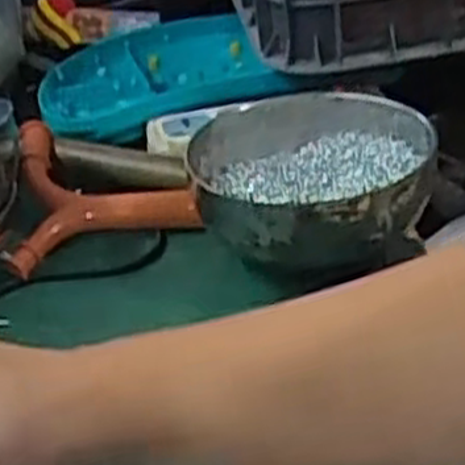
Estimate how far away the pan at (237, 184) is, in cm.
60.2
